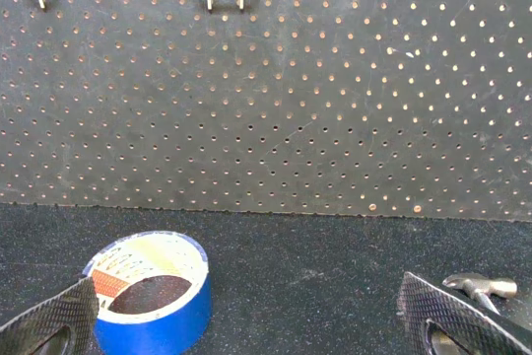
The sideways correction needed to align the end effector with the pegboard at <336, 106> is 0.083 metres to the right.
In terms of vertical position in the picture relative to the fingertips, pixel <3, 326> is further down.
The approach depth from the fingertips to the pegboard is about 0.248 metres.
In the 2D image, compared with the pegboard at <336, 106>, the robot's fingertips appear lower.
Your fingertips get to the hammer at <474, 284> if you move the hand 0.196 metres to the right, 0.140 metres down and 0.135 metres forward.
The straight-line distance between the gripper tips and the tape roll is 0.204 metres.
